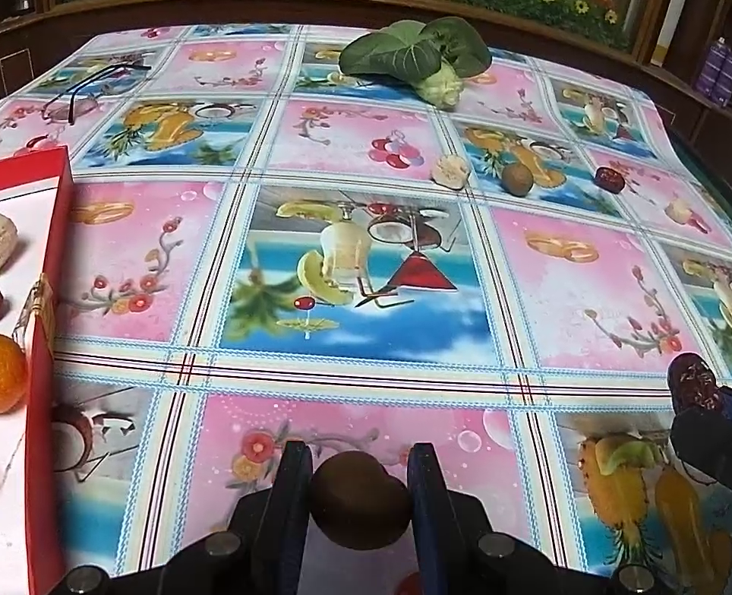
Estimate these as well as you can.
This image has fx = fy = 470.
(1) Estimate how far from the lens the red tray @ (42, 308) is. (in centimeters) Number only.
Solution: 15.3
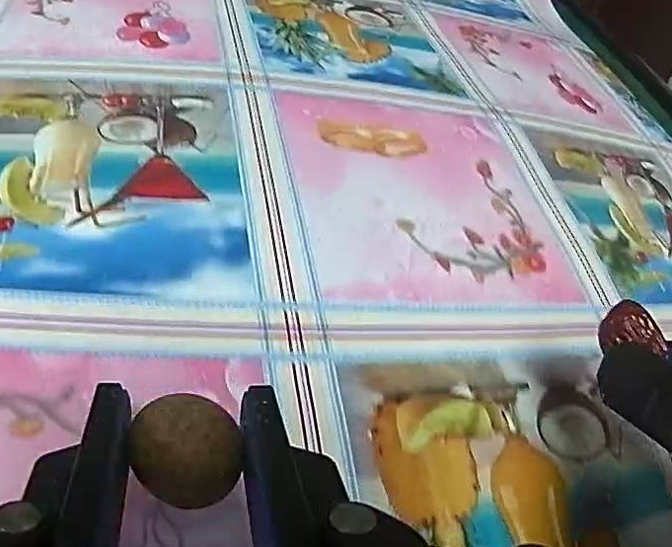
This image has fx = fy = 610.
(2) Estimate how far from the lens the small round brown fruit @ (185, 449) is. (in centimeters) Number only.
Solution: 10.5
